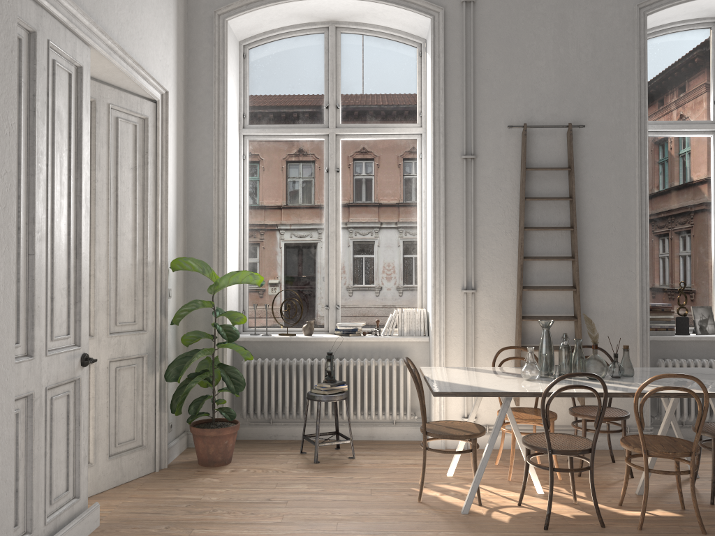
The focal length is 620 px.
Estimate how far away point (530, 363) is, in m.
4.063
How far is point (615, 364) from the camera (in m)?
4.179
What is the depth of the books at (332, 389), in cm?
516.5
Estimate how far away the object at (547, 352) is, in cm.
436.6
